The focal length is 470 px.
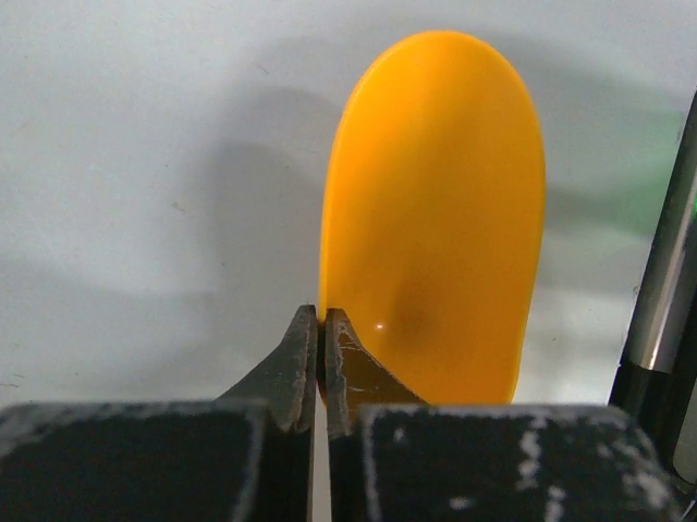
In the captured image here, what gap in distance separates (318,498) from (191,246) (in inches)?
4.53

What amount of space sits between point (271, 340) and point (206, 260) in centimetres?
3.9

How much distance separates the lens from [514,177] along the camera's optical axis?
5.50 inches

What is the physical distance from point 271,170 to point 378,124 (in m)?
0.057

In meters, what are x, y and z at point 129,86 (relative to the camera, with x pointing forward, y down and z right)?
(0.173, -0.066, -0.083)

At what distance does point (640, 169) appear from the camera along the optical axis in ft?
0.539

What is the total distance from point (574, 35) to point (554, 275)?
8.3cm

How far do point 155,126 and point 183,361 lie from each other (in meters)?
0.091

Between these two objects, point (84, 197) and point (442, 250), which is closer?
point (442, 250)

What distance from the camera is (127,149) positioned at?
175mm

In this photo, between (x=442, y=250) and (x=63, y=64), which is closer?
(x=442, y=250)

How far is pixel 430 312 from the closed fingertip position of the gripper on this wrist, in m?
0.036

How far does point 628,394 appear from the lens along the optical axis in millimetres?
170

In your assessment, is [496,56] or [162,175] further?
[162,175]

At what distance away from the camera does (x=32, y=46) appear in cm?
17.4

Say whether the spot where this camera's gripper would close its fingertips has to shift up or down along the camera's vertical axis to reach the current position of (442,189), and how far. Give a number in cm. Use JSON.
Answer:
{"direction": "up", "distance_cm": 4.0}

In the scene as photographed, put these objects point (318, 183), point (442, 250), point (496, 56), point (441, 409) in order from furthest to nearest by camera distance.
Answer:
point (318, 183)
point (442, 250)
point (496, 56)
point (441, 409)

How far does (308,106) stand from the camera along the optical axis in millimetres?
170

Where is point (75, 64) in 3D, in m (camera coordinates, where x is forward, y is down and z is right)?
(0.174, -0.075, -0.104)

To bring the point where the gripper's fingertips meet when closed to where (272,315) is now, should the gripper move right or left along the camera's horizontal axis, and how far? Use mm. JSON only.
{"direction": "left", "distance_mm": 21}

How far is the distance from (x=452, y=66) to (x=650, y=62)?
0.272 feet

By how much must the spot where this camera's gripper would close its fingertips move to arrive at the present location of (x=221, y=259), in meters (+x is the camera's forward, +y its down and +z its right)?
(0.027, -0.019, -0.040)

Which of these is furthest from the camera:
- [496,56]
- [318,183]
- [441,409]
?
[318,183]

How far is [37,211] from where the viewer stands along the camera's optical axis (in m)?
0.179

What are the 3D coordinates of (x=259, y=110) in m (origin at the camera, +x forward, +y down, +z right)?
(0.171, -0.055, -0.033)

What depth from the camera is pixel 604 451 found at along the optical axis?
33 mm

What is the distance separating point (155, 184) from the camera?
17.5 cm
